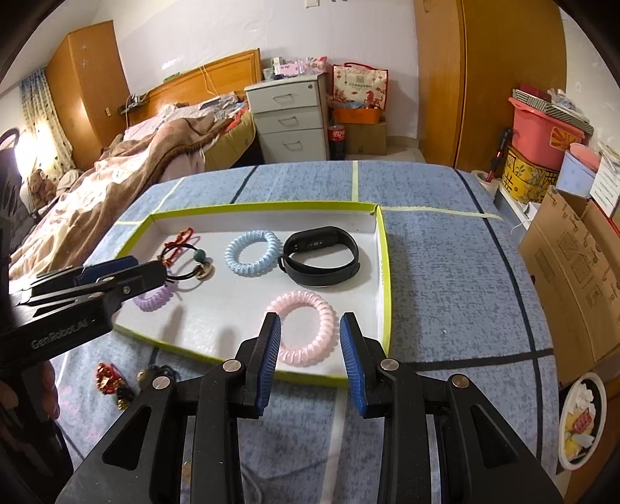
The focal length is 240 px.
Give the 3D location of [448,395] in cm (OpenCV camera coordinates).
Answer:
(4.8, 4.6, 6.2)

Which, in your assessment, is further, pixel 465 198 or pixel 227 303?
pixel 465 198

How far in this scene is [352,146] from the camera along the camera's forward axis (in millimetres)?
1407

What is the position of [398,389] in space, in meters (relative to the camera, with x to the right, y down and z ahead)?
(0.029, 0.041, 0.064)

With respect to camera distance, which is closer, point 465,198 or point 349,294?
point 349,294

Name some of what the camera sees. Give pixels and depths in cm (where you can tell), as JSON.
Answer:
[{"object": "shallow white yellow-rimmed tray", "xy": [382, 271], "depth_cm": 16.2}, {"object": "pink spiral hair tie", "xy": [305, 328]}, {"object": "blue counter", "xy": [445, 271], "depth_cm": 18.0}]

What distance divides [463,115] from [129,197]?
1.20 meters

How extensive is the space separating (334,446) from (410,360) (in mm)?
74

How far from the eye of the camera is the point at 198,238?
253 mm

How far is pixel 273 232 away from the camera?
239 mm

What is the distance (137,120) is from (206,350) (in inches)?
97.29

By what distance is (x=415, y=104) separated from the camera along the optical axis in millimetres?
1254

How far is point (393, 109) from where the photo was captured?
132.7 centimetres

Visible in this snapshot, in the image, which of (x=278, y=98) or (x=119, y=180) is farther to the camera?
(x=278, y=98)

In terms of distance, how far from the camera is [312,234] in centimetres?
20.3

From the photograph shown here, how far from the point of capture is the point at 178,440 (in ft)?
0.17

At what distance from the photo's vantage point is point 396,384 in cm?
6.7

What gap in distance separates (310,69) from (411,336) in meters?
1.52
